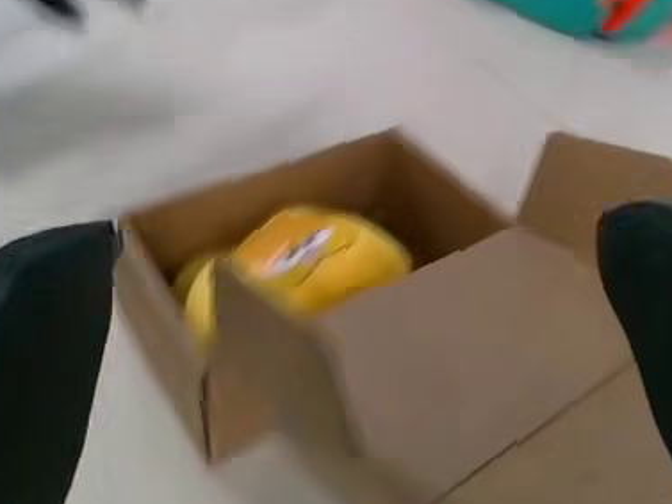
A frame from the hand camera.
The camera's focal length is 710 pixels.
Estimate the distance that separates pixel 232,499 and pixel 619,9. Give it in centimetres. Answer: Roughly 48.1 centimetres in a straight line.
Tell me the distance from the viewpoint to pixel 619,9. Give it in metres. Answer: Looks like 0.547 metres.
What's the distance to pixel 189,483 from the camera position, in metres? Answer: Depth: 0.264 metres.
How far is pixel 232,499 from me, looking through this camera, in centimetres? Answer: 26.0 centimetres.
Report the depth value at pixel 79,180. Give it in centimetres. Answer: That's 40.4 centimetres.
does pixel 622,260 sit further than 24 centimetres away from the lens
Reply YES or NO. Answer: NO
